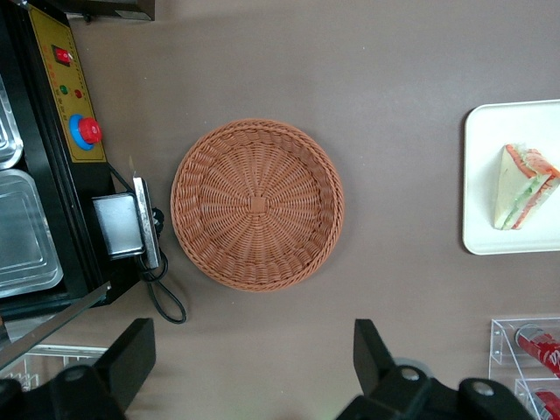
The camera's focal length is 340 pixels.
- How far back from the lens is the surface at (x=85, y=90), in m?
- ~0.576 m
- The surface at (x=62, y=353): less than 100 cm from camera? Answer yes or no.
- Yes
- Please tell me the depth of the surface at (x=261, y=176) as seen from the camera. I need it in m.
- ~0.598 m
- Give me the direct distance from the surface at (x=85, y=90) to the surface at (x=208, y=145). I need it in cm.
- ~23.6 cm
